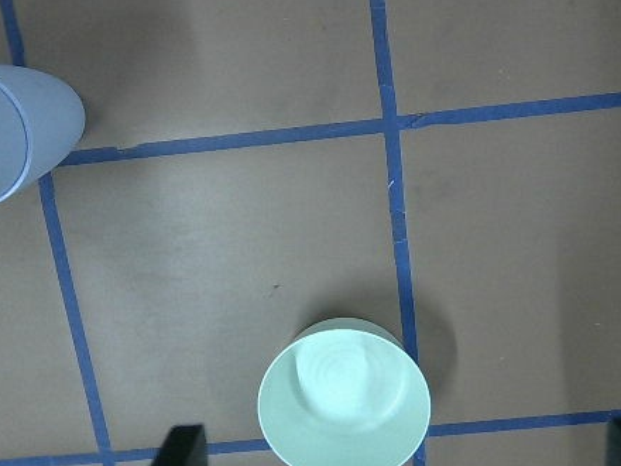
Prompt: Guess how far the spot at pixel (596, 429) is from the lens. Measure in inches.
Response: It's 19.6 in away.

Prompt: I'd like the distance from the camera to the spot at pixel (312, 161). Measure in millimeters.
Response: I'd say 455 mm.

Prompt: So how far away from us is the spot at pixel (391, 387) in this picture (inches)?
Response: Around 19.6 in.

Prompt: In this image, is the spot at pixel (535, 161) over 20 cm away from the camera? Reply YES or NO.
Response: YES.

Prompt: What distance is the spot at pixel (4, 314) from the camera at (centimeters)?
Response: It's about 51.1 cm away.

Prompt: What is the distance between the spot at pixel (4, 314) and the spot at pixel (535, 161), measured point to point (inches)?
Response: 15.9 in or so.

